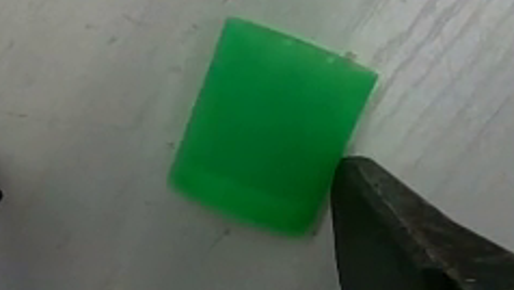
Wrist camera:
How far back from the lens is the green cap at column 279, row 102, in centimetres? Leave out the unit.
14.6

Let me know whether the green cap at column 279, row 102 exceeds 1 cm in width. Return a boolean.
true

